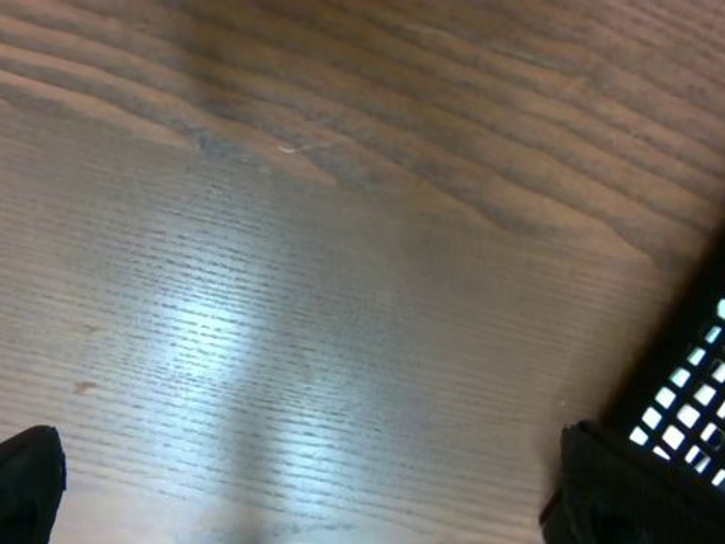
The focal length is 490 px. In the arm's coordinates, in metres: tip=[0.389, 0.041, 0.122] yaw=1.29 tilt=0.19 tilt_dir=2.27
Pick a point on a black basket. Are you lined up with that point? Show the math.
Black basket: at (710, 407)
Spot straight below the gripper: (294, 259)
Offset right in the picture ≈ 0.179 m
Offset up in the picture ≈ -0.057 m
Picture right, in the arm's axes = (cos(yaw), sin(yaw)) = (cos(1.29), sin(1.29)) = (0.277, 0.961)
Picture up, in the arm's axes = (-sin(yaw), cos(yaw)) = (-0.961, 0.277)
Move = offset right × picture right + offset up × picture up = 0.179 × (0.277, 0.961) + (-0.057) × (-0.961, 0.277) = (0.104, 0.156) m
New position = tip + move = (0.389, 0.041) + (0.104, 0.156) = (0.493, 0.197) m
Length of the move = √(0.104² + 0.156²) = 0.187 m
Lined up (within 0.02 m)? 0.187 ≥ 0.02, so no
